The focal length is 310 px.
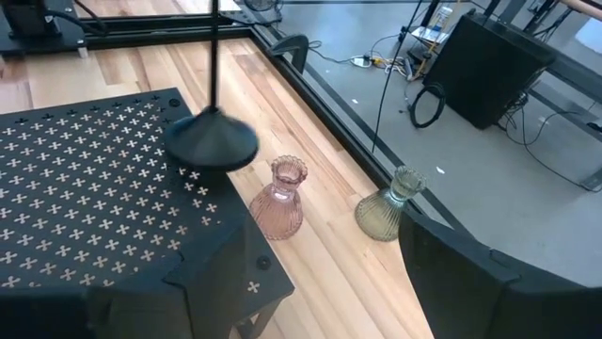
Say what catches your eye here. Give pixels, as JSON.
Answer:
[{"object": "squat pinkish glass-like holder", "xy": [281, 199]}, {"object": "squat olive-green glass-like holder", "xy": [389, 204]}]

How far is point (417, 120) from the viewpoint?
81.85 inches

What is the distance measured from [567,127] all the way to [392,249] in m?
2.981

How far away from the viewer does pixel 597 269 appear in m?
1.563

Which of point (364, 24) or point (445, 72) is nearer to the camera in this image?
point (445, 72)

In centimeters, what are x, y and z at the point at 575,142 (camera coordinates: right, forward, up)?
(214.1, 233.0, 22.4)

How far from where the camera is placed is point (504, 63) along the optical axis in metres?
1.911

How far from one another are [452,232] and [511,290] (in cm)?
2.8

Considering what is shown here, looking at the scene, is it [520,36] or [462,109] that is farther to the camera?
[462,109]

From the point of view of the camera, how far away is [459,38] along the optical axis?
6.671 feet

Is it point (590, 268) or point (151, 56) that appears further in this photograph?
point (590, 268)

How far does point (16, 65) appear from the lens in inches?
17.78

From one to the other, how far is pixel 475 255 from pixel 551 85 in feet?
10.165

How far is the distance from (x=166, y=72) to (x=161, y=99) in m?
0.285

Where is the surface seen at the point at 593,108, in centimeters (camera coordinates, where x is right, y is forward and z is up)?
(221.6, 227.0, 47.2)

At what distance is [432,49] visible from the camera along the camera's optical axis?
254.3 cm

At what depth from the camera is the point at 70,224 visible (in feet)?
0.616

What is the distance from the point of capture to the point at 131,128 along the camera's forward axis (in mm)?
247
